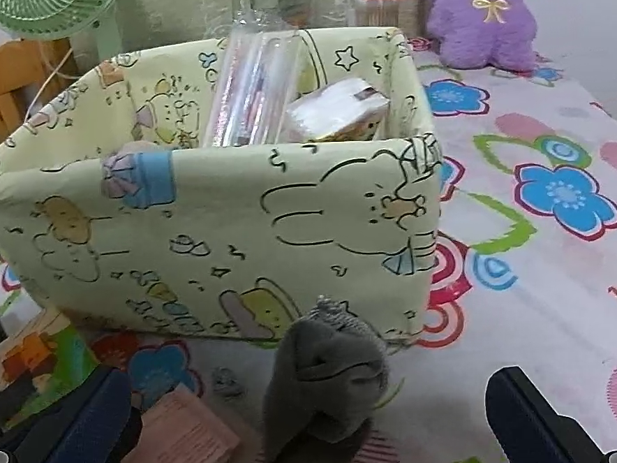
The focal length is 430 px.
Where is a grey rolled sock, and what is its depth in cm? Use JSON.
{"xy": [322, 391], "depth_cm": 11.1}
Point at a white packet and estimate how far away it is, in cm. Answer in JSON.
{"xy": [336, 112], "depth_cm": 18.5}
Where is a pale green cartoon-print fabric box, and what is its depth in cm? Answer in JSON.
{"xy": [199, 230], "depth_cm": 14.5}
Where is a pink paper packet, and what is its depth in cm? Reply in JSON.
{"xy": [165, 461], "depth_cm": 14.3}
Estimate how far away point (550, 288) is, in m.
0.195
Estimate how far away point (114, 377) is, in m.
0.099
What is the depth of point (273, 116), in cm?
21.2
